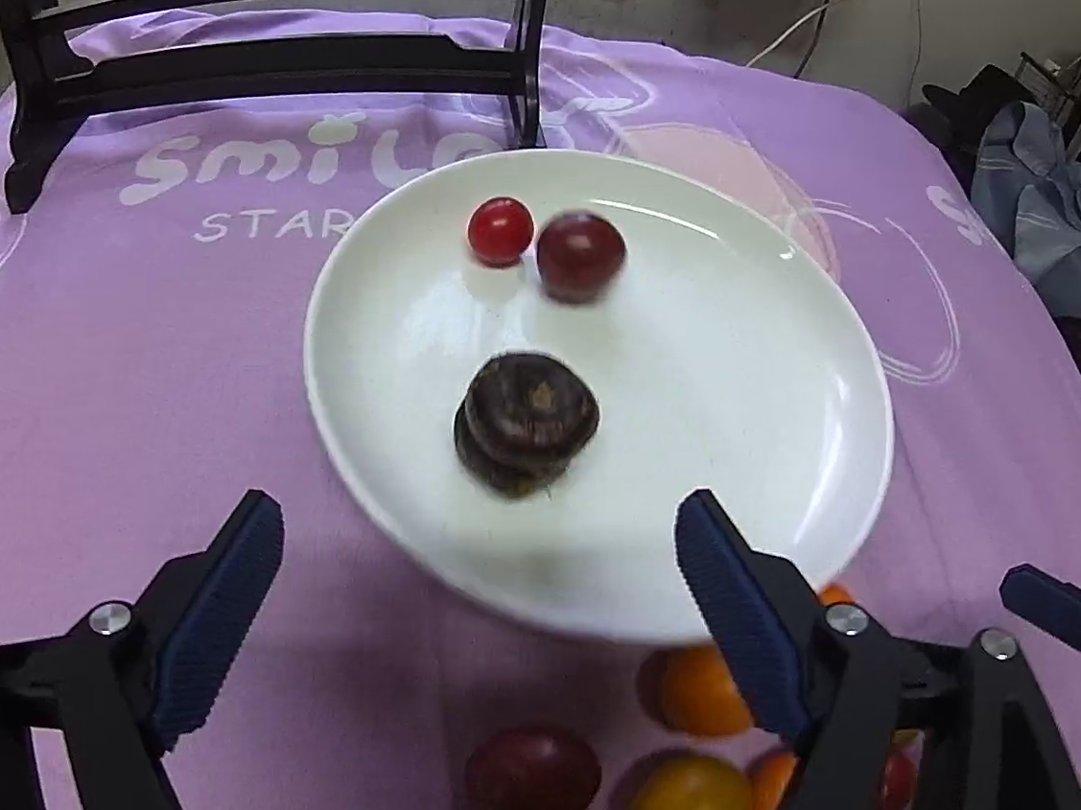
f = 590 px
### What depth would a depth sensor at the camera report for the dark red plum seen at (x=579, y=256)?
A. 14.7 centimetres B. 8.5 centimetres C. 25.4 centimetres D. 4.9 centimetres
C

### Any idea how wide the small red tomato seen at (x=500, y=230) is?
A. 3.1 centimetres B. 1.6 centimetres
A

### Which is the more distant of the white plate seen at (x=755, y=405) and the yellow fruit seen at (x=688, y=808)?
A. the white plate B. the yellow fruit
A

